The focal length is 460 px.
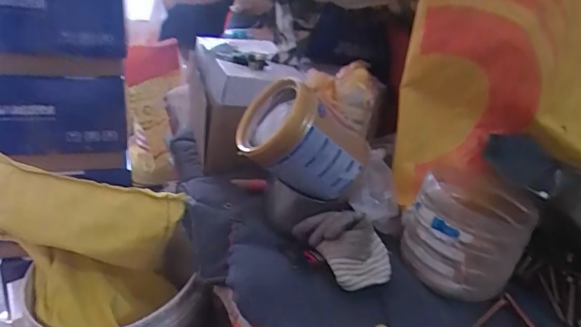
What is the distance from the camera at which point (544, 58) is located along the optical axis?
28.67 inches

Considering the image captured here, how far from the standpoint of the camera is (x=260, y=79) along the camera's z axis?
2.821ft

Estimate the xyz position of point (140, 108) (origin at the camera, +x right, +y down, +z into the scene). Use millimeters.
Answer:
(-475, -173, 1444)

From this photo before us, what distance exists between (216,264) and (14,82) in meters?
0.573

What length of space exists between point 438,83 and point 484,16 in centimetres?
12.9

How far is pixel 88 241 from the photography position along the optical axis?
0.703m

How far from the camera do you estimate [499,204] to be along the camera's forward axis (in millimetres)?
688

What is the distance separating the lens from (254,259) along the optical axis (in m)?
0.656

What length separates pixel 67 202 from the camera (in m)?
0.706

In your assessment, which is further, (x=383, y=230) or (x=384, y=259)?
(x=383, y=230)

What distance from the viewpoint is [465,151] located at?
809mm

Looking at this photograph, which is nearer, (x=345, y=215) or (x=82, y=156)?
(x=345, y=215)

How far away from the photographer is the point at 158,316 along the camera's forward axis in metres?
0.683

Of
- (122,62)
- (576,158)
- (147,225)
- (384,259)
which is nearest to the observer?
(384,259)

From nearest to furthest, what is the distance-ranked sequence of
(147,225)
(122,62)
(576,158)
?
(147,225) → (576,158) → (122,62)

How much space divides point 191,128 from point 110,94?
0.565ft

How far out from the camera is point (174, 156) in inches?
40.75

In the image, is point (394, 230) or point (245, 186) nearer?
point (394, 230)

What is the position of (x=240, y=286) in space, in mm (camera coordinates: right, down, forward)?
(-69, 169, 626)

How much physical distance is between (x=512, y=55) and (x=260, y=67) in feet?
1.497

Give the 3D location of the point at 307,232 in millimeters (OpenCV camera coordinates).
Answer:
(25, 102, 674)

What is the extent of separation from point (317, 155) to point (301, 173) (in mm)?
35

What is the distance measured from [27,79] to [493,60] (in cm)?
86.6
